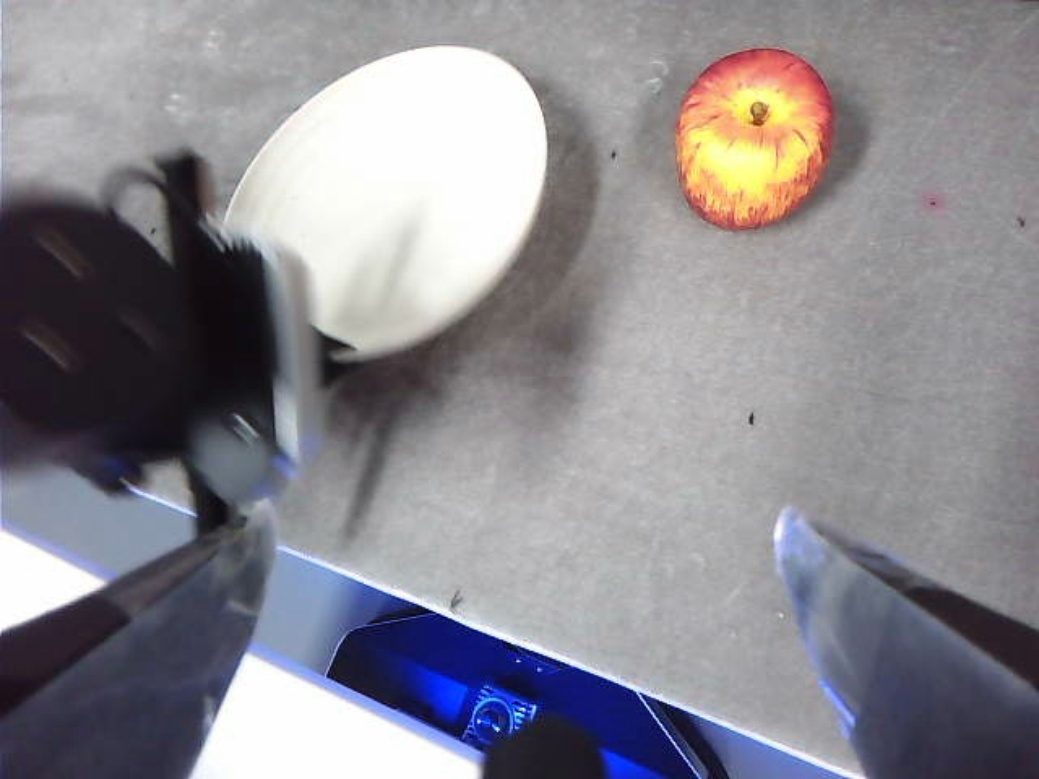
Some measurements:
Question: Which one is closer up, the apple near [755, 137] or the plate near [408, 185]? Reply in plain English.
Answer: Of the two, the apple near [755, 137] and the plate near [408, 185], the one nearest the camera is the apple.

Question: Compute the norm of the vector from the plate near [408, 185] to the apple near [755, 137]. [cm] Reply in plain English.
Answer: A string stretched from the plate near [408, 185] to the apple near [755, 137] would measure 20.7 centimetres.

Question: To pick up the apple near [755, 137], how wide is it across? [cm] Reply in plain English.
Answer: The apple near [755, 137] is approximately 6.5 centimetres in width.

